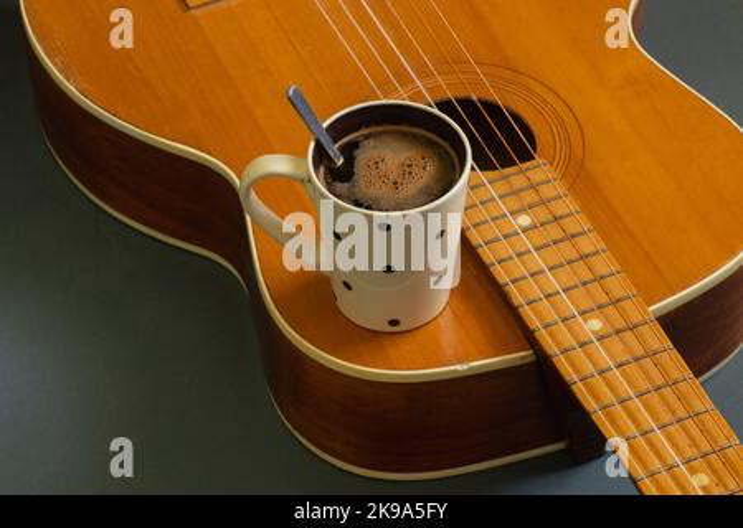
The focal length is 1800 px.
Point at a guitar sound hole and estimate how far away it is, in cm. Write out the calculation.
Location: (492, 132)
Edges: (444, 99), (532, 159)
Size in pixels = sqrt((532 - 444)**2 + (159 - 99)**2) = 107 px
Actual size ~ 6.3 cm
Distance from the camera = focal length * actual size / size in pixels = 1800 * 6.3 / 107 = 106.0 cm
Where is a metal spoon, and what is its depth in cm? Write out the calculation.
Location: (314, 124)
Edges: (289, 88), (340, 164)
Size in pixels = sqrt((340 - 289)**2 + (164 - 88)**2) = 92 px
Actual size ~ 4.7 cm
Distance from the camera = focal length * actual size / size in pixels = 1800 * 4.7 / 92 = 92.0 cm
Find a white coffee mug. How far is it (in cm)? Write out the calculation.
Location: (382, 279)
Edges: (329, 119), (425, 322)
Size in pixels = sqrt((425 - 329)**2 + (322 - 119)**2) = 225 px
Actual size ~ 11.8 cm
Distance from the camera = focal length * actual size / size in pixels = 1800 * 11.8 / 225 = 94.4 cm
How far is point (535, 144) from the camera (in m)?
1.045
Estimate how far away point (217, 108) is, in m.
1.082
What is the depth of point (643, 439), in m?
0.928
